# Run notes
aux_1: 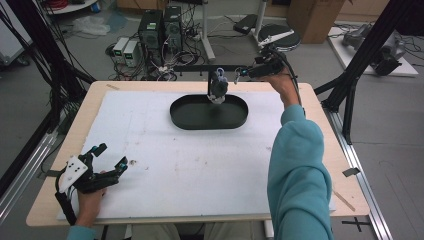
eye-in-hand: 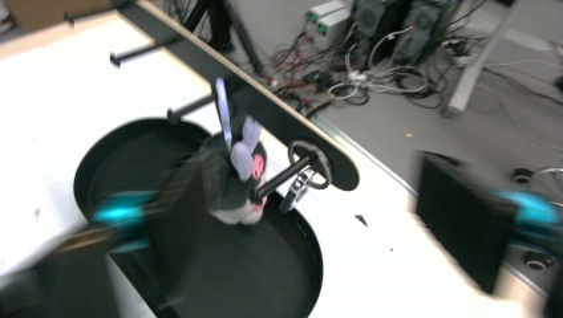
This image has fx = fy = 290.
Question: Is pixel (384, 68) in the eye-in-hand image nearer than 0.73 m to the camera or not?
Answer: No.

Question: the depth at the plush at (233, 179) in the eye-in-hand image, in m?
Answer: 0.20

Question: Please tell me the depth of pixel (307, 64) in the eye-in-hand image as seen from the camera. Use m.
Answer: 1.57

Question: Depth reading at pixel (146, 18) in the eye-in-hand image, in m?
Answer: 0.20

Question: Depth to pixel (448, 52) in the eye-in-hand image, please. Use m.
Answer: 1.70

